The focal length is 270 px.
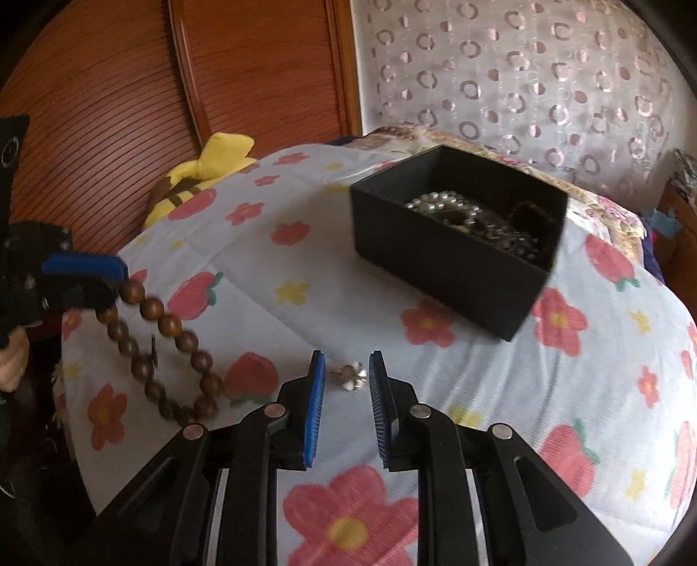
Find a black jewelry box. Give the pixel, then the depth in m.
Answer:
(458, 244), 0.124 m

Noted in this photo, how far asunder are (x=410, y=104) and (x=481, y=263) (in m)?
2.11

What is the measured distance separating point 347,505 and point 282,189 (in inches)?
11.98

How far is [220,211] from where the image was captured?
0.28 meters

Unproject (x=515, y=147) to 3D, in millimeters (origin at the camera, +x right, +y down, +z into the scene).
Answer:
(1166, -1013, 1385)

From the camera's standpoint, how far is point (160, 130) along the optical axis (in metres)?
0.53

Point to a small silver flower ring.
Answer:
(350,378)

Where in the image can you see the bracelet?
[166,348]

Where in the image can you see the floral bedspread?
[566, 414]

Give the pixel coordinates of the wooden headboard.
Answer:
[109,109]

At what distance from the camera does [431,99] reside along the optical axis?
1.51 m

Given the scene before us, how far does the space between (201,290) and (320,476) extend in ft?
0.53

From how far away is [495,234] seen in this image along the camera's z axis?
0.16m

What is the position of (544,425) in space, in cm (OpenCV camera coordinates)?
(10.5, 7.0, 10.1)

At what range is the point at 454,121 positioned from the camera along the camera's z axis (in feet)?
5.03

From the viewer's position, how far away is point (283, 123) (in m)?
0.86

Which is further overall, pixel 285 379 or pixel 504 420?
pixel 285 379

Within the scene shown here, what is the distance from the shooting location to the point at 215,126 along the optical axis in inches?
25.68

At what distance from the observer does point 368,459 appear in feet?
0.35

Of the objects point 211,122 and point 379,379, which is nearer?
point 379,379

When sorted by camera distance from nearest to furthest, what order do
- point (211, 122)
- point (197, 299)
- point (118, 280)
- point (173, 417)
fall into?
point (118, 280) < point (173, 417) < point (197, 299) < point (211, 122)

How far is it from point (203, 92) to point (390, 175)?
79.2cm
